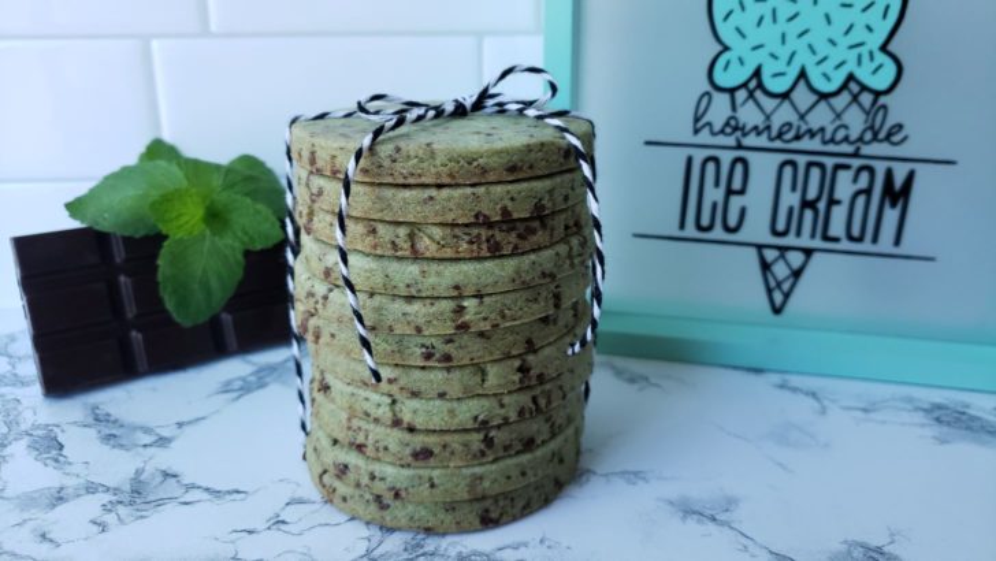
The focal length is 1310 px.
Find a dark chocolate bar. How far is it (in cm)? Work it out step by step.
Pixel: (129, 308)
Opposite edges: (25, 303), (287, 322)
Size in pixels = sqrt((287 - 25)^2 + (322 - 303)^2) = 263 px
Real size ≈ 6.9 cm
Depth = focal length * real size / size in pixels = 1310 * 6.9 / 263 = 34.4 cm
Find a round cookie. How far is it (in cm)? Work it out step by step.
Pixel: (441, 148)
Opposite edges: (290, 151), (591, 148)
Size in pixels = sqrt((591 - 290)^2 + (151 - 148)^2) = 301 px
Real size ≈ 6.1 cm
Depth = focal length * real size / size in pixels = 1310 * 6.1 / 301 = 26.5 cm
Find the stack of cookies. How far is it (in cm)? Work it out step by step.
Pixel: (443, 316)
Opposite edges: (443, 119), (443, 530)
Size in pixels = 530 - 119 = 411 px
Real size ≈ 8.6 cm
Depth = focal length * real size / size in pixels = 1310 * 8.6 / 411 = 27.4 cm
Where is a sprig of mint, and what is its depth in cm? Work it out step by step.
Pixel: (189, 220)
Opposite edges: (74, 199), (277, 242)
Size in pixels = sqrt((277 - 74)^2 + (242 - 199)^2) = 208 px
Real size ≈ 5.4 cm
Depth = focal length * real size / size in pixels = 1310 * 5.4 / 208 = 34.0 cm
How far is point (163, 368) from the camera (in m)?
0.357
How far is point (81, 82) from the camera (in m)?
0.378
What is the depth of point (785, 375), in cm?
35.5
